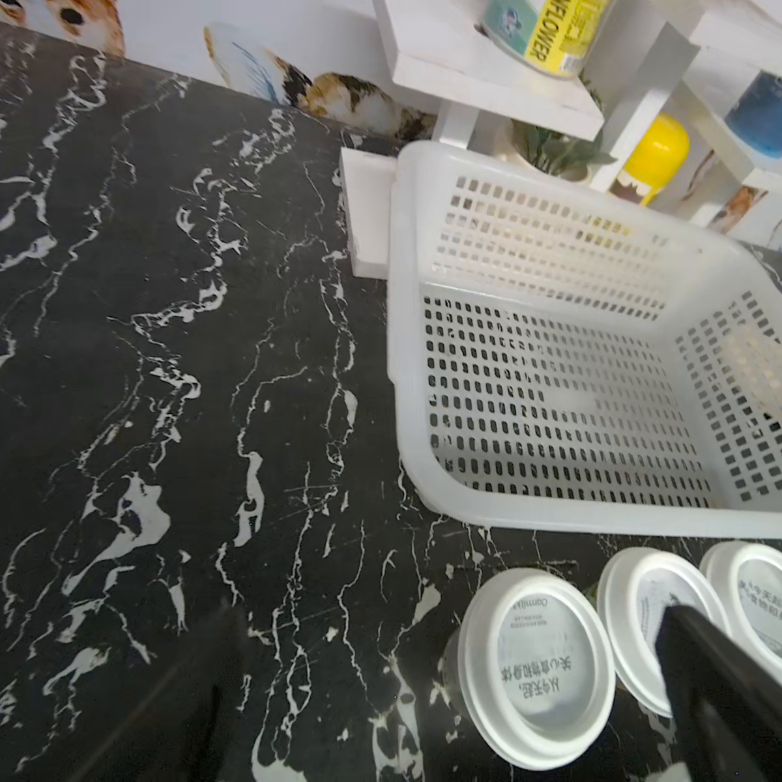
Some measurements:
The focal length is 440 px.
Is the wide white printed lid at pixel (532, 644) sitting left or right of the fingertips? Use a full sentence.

Relative to the end effector, the wide white printed lid at pixel (532, 644) falls on the right.

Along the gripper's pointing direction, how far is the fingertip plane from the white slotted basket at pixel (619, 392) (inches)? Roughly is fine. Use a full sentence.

Ignoring sideways offset, the white slotted basket at pixel (619, 392) is ahead of the fingertips along the gripper's axis by 11 inches.

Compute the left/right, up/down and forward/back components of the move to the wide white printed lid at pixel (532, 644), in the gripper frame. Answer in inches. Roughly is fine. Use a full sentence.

In the end effector's frame, the offset from the fingertips to the wide white printed lid at pixel (532, 644) is 1 inch right, 4 inches down and 3 inches forward.

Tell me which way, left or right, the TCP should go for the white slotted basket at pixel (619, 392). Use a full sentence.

To grasp the white slotted basket at pixel (619, 392), the jaws have to slide right.

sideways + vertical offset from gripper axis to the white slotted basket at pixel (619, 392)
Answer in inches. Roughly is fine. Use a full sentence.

The in-plane displacement from the gripper axis to the white slotted basket at pixel (619, 392) amounts to 6 inches right and 4 inches down.

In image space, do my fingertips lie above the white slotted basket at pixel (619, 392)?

No.

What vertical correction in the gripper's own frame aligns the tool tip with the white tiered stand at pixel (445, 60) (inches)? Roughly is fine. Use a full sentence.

The up/down move of the end effector in its own frame that lines it up with the white tiered stand at pixel (445, 60) is 5 inches up.

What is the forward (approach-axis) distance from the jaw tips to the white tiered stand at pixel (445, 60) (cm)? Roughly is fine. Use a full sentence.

To be level with the white tiered stand at pixel (445, 60), the gripper must still advance 25 centimetres.

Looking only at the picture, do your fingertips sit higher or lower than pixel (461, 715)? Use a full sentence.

The fingertips are higher in the picture.

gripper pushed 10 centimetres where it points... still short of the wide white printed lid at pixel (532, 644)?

no

